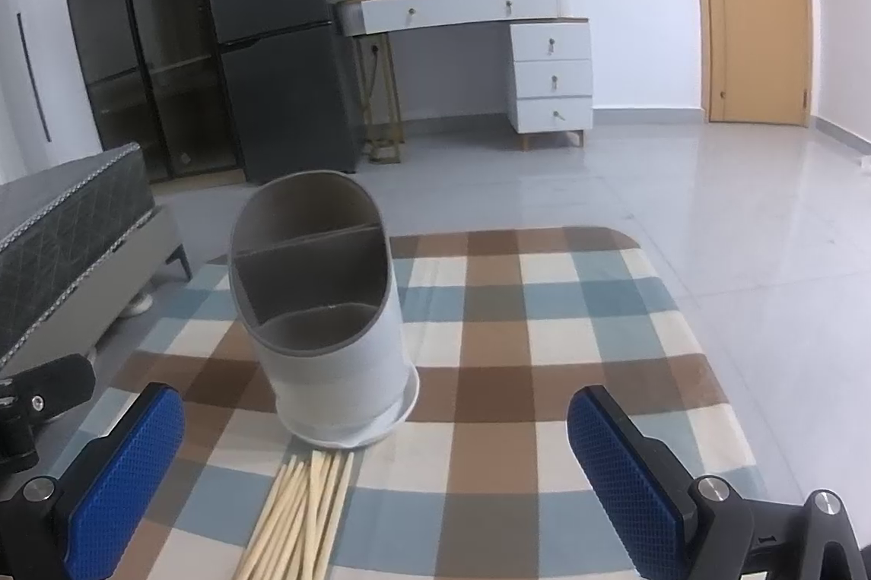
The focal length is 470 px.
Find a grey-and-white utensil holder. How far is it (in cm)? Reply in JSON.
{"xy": [324, 318], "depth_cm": 30.0}
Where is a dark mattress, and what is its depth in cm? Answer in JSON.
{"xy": [8, 258], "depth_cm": 67.8}
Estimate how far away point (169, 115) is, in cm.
198.4
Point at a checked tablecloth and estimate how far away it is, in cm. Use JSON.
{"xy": [519, 372], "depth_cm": 37.5}
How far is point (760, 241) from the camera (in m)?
1.050
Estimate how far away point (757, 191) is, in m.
1.320
